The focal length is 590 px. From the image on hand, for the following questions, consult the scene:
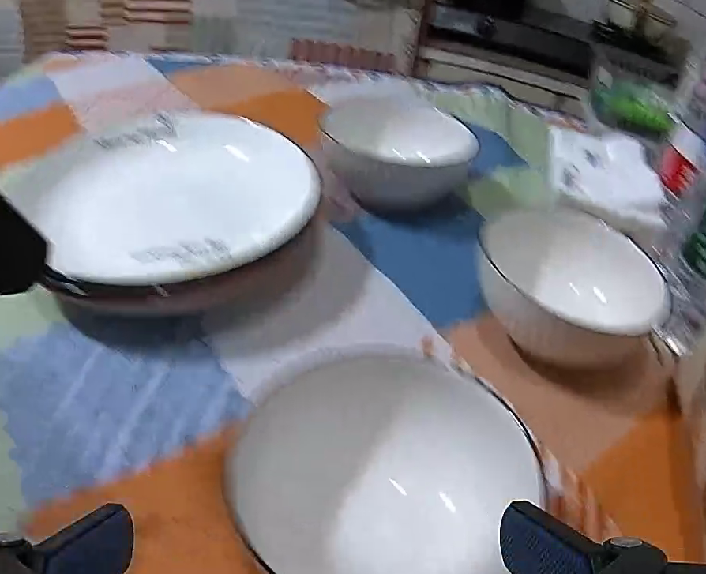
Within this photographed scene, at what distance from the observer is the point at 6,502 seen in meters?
0.228

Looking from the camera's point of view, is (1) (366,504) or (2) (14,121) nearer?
(1) (366,504)

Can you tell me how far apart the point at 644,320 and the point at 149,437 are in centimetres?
27.7

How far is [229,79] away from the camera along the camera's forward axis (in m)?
0.649

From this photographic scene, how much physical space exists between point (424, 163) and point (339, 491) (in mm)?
235

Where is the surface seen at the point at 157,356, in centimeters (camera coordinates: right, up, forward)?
(-10.8, -3.7, 31.2)

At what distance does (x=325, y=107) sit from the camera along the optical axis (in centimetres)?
60.4

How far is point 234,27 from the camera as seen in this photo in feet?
4.474

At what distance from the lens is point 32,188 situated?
1.174ft

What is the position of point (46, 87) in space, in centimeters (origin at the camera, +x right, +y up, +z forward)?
(-36.5, 25.8, 62.4)

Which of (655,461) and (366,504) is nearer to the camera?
(366,504)

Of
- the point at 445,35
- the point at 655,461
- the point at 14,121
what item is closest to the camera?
the point at 655,461

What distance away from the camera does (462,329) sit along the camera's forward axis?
356mm

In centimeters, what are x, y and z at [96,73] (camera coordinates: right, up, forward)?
(-31.5, 28.1, 66.1)

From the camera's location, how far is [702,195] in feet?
1.094

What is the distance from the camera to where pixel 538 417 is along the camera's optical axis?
307 millimetres

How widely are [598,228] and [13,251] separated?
33.9 centimetres

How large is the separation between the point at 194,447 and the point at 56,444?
0.237 ft

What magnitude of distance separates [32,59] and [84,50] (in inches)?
7.44

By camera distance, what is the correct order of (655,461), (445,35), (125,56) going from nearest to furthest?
(655,461) < (125,56) < (445,35)

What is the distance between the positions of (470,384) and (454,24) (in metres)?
1.325

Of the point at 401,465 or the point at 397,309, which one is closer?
the point at 401,465

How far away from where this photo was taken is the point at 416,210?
18.06 inches
